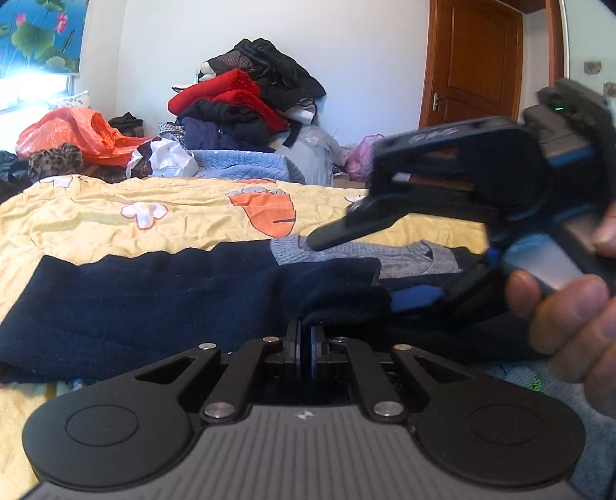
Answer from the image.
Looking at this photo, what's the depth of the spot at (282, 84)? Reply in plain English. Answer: The z-distance from the camera to the spot at (282, 84) is 1.573 metres.
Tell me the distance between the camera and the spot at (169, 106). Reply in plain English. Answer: Looking through the camera, the spot at (169, 106) is about 1.478 metres away.
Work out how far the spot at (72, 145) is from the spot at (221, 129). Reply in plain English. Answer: The Euclidean distance from the spot at (72, 145) to the spot at (221, 129) measures 0.935 metres.
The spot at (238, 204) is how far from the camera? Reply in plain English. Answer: Judging by eye, the spot at (238, 204) is 0.386 metres from the camera.
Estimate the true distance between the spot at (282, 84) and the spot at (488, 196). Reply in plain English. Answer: The segment joining the spot at (282, 84) and the spot at (488, 196) has a length of 1.814 metres.
